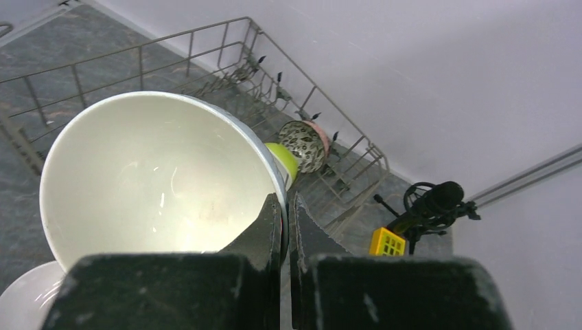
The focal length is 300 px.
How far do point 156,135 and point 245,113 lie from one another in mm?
577

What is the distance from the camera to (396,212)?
74.0 cm

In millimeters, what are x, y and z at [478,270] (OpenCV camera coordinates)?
(22, 12, 34)

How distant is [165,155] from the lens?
0.561 ft

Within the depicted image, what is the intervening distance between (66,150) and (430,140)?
0.74 meters

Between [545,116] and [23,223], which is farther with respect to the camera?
[545,116]

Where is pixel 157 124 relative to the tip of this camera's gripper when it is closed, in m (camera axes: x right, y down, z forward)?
(-0.066, -0.038, 0.001)

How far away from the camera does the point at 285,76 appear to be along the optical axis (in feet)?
2.41

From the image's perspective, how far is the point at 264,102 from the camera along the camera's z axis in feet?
2.50

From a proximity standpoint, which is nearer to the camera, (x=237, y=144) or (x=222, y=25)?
(x=237, y=144)

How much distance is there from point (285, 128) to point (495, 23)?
420 millimetres

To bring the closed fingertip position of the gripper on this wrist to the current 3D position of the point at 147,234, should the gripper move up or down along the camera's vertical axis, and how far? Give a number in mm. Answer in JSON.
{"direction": "down", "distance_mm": 24}

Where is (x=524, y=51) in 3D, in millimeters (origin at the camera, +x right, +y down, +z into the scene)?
(417, -203, 523)

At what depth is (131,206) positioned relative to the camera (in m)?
0.17

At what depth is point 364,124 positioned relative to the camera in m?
0.76

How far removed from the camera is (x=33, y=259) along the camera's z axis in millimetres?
441

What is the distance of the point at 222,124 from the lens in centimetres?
14.5

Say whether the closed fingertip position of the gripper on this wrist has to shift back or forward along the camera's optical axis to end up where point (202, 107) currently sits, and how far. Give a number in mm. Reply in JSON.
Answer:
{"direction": "back", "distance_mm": 23}

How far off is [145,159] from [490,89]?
0.66 metres

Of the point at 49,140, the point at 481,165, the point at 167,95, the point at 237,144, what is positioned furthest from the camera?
the point at 481,165

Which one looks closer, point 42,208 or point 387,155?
point 42,208

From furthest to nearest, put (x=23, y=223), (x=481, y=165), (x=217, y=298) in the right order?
(x=481, y=165)
(x=23, y=223)
(x=217, y=298)

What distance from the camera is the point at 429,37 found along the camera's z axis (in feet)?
1.84

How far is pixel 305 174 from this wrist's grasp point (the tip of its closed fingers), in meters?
0.55

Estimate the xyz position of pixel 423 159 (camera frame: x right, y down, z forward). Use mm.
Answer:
(351, -18, 774)

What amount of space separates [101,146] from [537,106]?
73.5 centimetres

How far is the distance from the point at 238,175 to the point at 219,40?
64.5 cm
